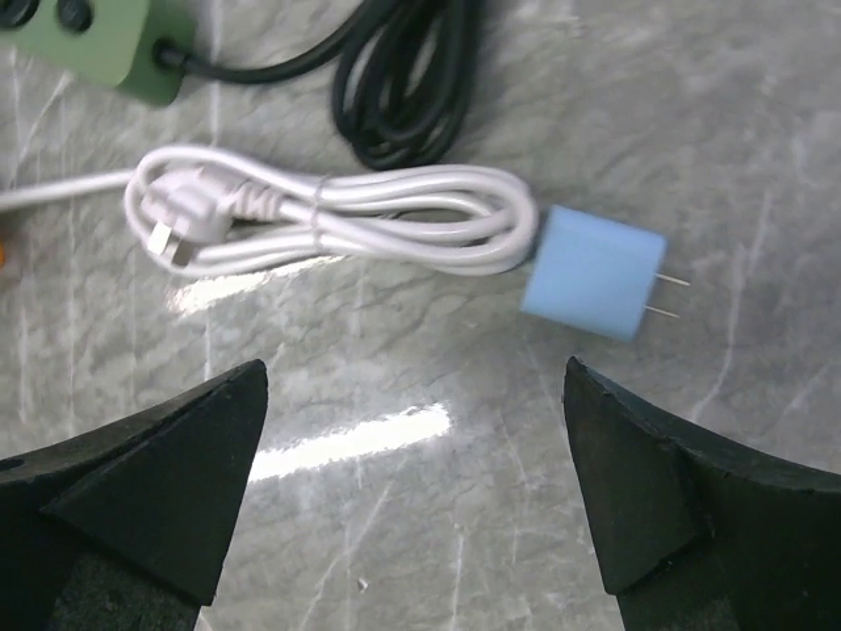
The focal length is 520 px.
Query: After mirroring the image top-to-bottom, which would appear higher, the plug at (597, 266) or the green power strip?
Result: The plug
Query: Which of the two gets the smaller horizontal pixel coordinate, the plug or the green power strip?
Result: The green power strip
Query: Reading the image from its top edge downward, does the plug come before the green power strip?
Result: No
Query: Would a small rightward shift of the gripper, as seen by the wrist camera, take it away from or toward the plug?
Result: Toward
